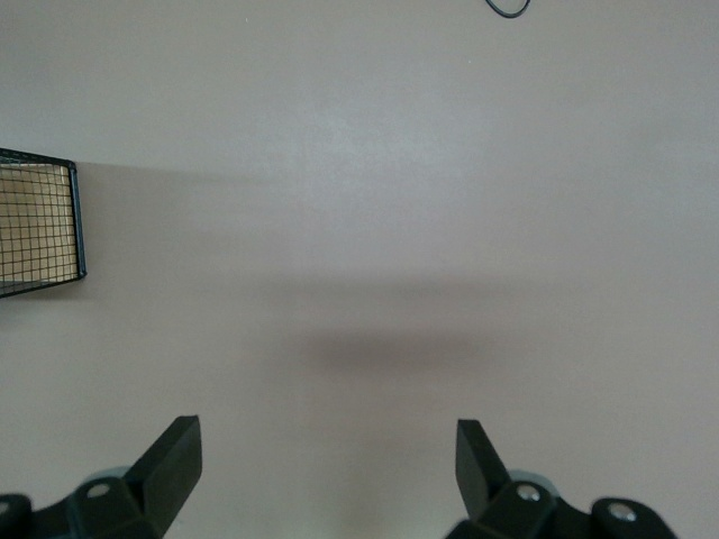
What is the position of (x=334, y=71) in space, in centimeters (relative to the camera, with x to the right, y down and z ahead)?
(-3.5, -25.1, 54.4)

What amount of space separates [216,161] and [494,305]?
41.5cm

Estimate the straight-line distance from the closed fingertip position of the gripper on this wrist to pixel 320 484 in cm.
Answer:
53.2

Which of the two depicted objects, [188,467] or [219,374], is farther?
[219,374]

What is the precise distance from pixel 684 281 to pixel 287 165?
0.546 metres

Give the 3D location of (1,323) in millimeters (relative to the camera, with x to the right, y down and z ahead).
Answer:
(-508, 74, 607)

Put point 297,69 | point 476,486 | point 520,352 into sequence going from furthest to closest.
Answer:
point 520,352 > point 297,69 > point 476,486

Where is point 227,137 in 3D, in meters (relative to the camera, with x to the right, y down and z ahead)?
(-0.174, -0.173, 0.560)

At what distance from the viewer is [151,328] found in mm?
602

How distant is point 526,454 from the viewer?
0.614 metres

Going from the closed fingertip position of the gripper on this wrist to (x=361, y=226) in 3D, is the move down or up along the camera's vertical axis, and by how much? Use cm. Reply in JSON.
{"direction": "up", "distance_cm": 11.9}

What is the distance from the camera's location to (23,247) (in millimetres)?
552

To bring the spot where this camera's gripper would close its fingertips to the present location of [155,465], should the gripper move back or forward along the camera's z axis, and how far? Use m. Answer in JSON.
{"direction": "back", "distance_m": 0.046}

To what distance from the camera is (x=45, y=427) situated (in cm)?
62.9

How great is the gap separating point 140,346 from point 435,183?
0.462m

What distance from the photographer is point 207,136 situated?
0.561 metres

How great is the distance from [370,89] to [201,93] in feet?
0.707

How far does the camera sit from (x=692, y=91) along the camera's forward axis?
1.756ft

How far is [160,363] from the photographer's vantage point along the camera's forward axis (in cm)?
60.9

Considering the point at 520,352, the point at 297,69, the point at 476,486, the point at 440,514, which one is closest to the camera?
the point at 476,486

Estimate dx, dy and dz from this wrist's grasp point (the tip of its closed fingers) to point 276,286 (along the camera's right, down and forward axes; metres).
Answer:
(-0.104, -0.039, 0.423)

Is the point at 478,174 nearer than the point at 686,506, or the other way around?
the point at 478,174

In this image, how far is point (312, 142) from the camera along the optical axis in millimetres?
558

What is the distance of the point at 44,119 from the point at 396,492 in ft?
2.298

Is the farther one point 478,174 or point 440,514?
point 440,514

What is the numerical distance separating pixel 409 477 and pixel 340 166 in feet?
1.469

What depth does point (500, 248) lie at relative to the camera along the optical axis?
571 mm
